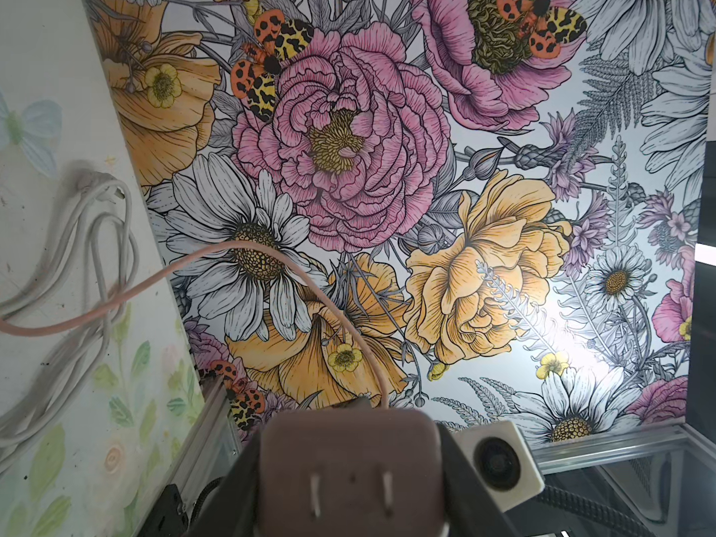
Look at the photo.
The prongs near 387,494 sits 3.0 inches from the camera.
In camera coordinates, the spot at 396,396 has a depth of 27.7 inches.
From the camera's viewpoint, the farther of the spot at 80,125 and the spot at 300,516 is the spot at 80,125.
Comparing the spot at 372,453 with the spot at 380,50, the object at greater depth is the spot at 380,50.
